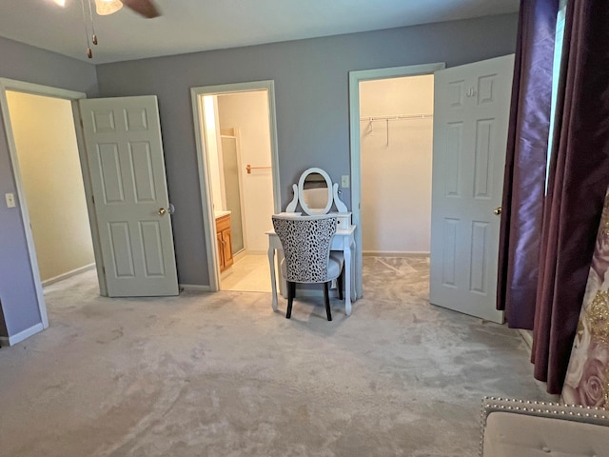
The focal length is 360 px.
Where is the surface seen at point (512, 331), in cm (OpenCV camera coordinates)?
(159, 79, 275)

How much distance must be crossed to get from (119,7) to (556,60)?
2.38 m

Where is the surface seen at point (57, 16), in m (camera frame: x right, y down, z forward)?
(-1.73, -1.48, 2.53)

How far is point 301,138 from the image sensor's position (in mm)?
3426

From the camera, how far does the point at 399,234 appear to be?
4902 millimetres

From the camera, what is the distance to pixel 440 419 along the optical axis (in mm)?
1869

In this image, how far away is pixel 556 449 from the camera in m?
1.05

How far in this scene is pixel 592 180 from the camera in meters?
1.54

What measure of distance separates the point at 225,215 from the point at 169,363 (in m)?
2.36

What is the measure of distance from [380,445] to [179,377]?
52.6 inches

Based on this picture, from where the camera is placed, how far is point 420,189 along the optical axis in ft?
15.5

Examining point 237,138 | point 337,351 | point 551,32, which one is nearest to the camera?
point 551,32

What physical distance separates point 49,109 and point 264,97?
2667 millimetres

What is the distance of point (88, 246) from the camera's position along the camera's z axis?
16.4 feet

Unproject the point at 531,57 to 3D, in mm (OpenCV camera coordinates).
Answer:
(1271, -957, 2023)

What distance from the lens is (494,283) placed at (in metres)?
2.88

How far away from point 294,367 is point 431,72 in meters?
2.60

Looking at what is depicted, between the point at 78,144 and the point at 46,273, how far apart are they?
177cm

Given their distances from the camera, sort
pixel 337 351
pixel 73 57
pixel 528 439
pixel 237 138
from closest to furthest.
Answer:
pixel 528 439
pixel 337 351
pixel 73 57
pixel 237 138

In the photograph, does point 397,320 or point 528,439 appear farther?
point 397,320

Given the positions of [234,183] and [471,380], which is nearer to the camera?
[471,380]

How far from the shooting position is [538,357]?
1.83 m

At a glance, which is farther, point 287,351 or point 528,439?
point 287,351
